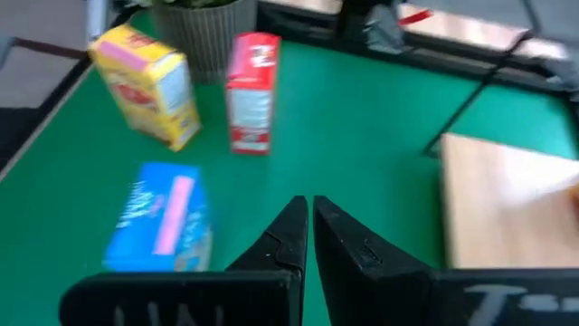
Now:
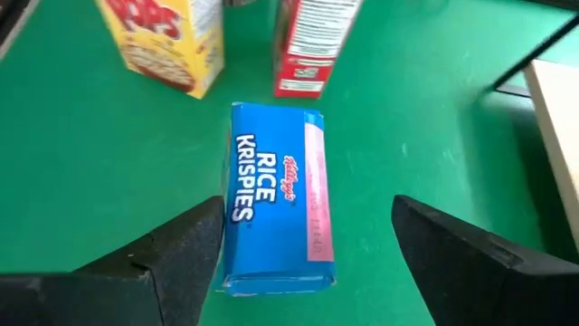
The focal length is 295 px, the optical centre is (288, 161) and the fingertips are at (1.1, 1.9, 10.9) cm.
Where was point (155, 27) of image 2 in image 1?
[144, 105]
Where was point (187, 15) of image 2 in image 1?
[161, 101]
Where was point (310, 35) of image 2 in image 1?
[245, 114]
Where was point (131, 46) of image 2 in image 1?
[132, 114]
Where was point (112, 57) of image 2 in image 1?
[120, 120]
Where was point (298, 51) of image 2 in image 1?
[240, 124]
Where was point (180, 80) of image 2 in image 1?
[163, 137]
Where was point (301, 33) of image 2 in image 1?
[239, 113]
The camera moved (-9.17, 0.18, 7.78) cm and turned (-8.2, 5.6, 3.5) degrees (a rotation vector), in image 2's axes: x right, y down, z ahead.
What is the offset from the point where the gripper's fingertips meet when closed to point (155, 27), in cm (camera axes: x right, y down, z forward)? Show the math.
Match in image 1: (144, 105)
Lens distortion: small
Without the rotation = (144, 105) rotated by (8.2, -5.6, -3.5) degrees = (95, 66)
Disparity in x = 95 − 155 = -60 px
Pixels from centre = 95 − 288 = -193 px
Depth = (focal length × move right − pixels from centre × move ahead) / disparity = (295 × (-9.17) − (-193) × 7.78) / (-60) = (-2705.15 − (-1501.54)) / (-60) = -1203.61 / (-60) = 20.1 cm
Right of the camera ≈ -9.2 cm
Down from the camera ≈ -9.3 cm
Offset = (right, down, depth) − fingertips = (-9.2, -9.3, 20.1) − (1.1, 1.9, 10.9) = (-10.3, -11.2, 9.2) cm
Between the fingers? no
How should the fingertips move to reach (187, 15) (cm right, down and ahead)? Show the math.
Match in image 1: (161, 101)
Lens distortion: small
Without the rotation = (161, 101) rotated by (8.2, -5.6, -3.5) degrees = (114, 61)
Disparity in x = 114 − 187 = -73 px
Pixels from centre = 114 − 288 = -174 px
Depth = (focal length × move right − pixels from centre × move ahead) / disparity = (295 × (-9.17) − (-174) × 7.78) / (-73) = (-2705.15 − (-1353.72)) / (-73) = -1351.43 / (-73) = 18.5 cm
Right of the camera = (x − centre x) × depth / focal length = (187 − 288) × 18.5 / 295 = -6.3 cm
Down from the camera = (y − centre y) × depth / focal length = (15 − 161) × 18.5 / 295 = -9.2 cm
Offset = (right, down, depth) − fingertips = (-6.3, -9.2, 18.5) − (1.1, 1.9, 10.9) = (-7.4, -11.1, 7.6) cm
Between the fingers? no
